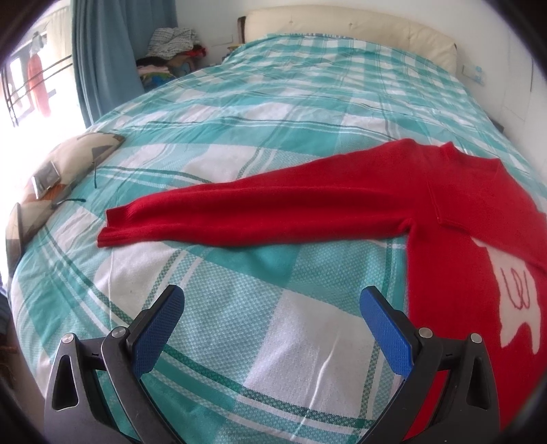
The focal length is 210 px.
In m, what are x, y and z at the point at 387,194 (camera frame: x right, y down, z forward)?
(0.121, -0.034, 0.196)

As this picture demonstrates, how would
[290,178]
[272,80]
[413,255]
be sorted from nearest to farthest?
[413,255]
[290,178]
[272,80]

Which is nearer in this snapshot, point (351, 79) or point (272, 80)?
point (272, 80)

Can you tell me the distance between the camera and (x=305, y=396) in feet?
0.31

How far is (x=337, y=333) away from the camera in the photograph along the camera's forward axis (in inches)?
4.79

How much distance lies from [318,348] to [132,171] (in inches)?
13.36

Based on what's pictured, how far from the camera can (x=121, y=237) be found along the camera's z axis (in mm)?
182

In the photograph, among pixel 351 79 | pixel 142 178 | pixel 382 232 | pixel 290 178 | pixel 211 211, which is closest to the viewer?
pixel 382 232

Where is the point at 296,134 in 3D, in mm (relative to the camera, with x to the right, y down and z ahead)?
(36, -133, 282)

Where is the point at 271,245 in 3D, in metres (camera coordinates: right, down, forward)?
(0.000, 0.016, 0.178)

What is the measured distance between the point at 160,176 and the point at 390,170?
0.29 m

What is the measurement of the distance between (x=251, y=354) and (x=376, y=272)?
0.11 m

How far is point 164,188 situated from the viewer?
0.23 meters

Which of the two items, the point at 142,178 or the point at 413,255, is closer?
the point at 413,255

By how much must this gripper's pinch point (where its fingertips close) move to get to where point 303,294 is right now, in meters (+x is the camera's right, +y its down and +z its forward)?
(0.024, 0.014, 0.014)

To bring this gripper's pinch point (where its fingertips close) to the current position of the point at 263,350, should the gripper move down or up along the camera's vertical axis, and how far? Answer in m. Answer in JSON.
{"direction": "down", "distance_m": 0.044}

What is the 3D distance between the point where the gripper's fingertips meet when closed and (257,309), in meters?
0.02

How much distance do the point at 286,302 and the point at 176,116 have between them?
0.46 m

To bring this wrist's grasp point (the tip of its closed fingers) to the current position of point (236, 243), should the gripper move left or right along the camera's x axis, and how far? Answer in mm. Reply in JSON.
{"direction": "left", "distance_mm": 29}

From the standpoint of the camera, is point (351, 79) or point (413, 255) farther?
point (351, 79)

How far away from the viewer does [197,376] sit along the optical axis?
108 mm

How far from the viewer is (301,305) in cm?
13.7

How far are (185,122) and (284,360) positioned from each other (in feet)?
1.44

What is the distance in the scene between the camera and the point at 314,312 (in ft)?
0.43

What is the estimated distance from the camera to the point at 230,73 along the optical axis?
2.588ft

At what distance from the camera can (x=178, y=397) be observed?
9.4 cm
